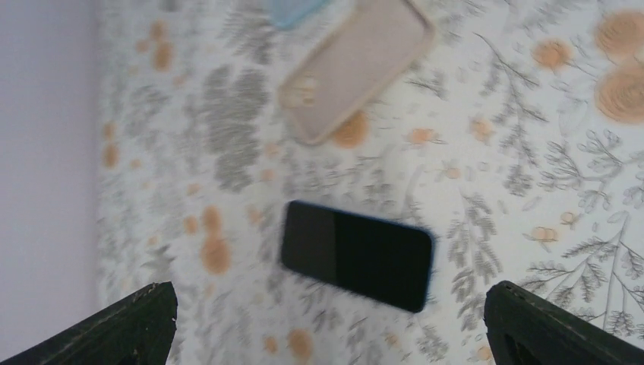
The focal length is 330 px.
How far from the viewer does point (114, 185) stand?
0.497 metres

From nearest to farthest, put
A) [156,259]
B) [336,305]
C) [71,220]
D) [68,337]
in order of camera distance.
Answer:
1. [68,337]
2. [336,305]
3. [156,259]
4. [71,220]

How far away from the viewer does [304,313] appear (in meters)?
0.327

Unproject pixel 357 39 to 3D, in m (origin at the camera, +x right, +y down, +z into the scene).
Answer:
(0.032, -0.132, 0.305)

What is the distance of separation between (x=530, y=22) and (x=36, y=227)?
0.625 metres

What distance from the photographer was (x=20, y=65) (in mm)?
447

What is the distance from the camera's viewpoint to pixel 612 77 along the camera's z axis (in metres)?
0.215

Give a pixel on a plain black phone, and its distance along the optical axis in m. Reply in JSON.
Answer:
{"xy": [357, 255], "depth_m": 0.295}

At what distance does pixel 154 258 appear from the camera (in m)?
0.446

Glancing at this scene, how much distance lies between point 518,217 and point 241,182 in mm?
272

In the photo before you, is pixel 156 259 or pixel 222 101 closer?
pixel 222 101

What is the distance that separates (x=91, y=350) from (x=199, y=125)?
14.78 inches

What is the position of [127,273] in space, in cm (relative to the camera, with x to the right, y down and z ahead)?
(-28.7, 13.4, 47.7)

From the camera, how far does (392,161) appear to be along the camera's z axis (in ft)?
0.940

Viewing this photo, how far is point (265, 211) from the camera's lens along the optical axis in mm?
354

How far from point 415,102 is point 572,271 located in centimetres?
16.7

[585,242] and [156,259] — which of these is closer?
[585,242]

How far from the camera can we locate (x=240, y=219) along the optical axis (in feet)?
1.218
